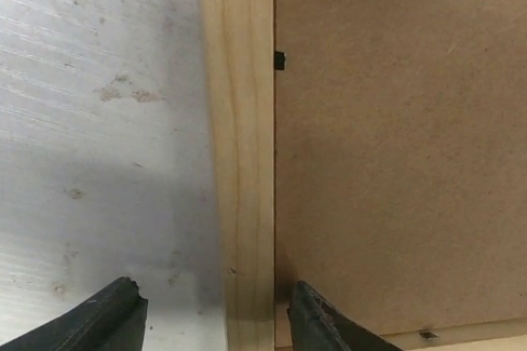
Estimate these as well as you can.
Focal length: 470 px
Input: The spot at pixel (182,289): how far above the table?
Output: Its height is 0.0 centimeters.
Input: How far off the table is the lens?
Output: It's 12.2 centimeters up.
